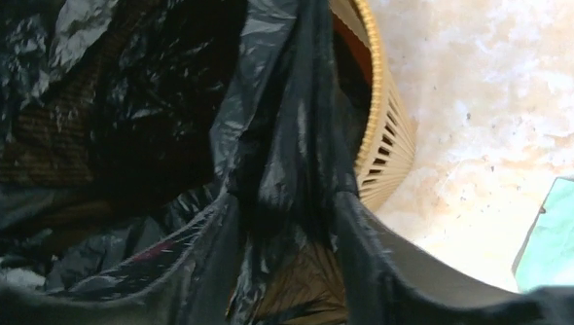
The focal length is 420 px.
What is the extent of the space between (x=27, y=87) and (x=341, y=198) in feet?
0.775

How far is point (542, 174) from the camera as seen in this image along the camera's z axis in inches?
15.33

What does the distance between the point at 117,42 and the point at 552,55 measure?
1.273ft

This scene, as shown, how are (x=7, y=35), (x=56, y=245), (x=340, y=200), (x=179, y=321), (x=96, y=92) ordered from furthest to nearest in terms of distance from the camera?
(x=96, y=92) > (x=56, y=245) > (x=7, y=35) > (x=340, y=200) > (x=179, y=321)

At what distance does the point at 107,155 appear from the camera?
1.115ft

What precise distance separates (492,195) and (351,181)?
322 mm

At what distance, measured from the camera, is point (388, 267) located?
0.083 metres

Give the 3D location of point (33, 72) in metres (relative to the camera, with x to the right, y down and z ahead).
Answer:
(-0.160, -0.057, 0.265)

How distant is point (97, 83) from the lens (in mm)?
312

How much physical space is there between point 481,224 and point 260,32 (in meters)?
0.343

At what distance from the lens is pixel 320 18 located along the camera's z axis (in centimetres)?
14.5

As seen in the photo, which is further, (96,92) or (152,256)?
(96,92)

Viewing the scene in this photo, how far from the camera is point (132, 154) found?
354 millimetres

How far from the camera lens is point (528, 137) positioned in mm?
396

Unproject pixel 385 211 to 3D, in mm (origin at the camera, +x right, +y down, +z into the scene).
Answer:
(105, 52, 447)

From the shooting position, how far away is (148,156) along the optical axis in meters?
0.363

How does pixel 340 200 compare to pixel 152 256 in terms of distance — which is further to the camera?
pixel 340 200

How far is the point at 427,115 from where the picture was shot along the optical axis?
0.434 metres

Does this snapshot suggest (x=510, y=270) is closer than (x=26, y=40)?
No

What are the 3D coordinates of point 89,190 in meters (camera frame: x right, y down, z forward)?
(-0.148, 0.020, 0.318)

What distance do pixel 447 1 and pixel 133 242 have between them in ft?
1.258

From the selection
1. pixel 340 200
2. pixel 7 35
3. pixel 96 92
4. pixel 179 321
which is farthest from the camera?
pixel 96 92

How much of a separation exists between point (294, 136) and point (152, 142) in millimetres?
253
